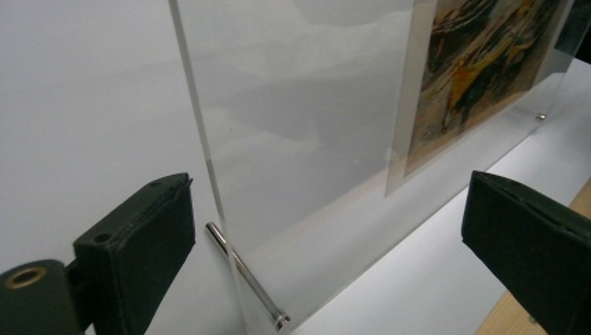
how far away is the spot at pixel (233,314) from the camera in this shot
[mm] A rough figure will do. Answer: Approx. 142 mm
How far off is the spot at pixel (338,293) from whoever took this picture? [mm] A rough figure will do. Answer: Approx. 159 mm
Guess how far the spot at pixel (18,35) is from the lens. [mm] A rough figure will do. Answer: Approx. 273 mm
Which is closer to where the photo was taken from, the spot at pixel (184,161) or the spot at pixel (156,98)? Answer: The spot at pixel (184,161)
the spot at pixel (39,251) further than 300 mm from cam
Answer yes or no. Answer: No
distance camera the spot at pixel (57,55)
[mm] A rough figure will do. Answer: Approx. 261 mm
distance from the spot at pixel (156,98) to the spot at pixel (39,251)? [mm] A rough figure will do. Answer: Approx. 134 mm
